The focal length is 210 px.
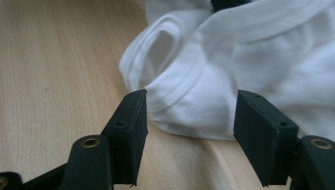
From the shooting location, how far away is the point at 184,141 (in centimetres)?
13.7

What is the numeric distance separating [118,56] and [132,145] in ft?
0.35

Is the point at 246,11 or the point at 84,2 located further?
the point at 84,2

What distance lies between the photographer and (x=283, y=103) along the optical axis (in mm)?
113

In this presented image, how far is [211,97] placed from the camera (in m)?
0.11

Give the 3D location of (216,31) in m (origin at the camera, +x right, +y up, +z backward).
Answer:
(0.029, 0.037, -0.120)

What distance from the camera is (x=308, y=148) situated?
61 millimetres

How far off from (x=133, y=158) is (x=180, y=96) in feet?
0.14

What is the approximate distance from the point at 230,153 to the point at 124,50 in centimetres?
10.9

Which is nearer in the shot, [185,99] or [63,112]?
[185,99]

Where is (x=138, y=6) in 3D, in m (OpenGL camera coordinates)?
(-0.026, 0.080, -0.186)

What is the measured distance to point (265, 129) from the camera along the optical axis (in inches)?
2.88

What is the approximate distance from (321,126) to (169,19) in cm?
10.3

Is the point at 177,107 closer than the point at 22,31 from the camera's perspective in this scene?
Yes

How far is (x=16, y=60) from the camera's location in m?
0.16

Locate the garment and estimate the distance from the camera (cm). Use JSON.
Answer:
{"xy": [196, 116], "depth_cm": 11.0}

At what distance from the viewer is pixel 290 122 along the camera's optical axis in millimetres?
70

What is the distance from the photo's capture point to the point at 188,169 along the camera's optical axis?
0.426 feet
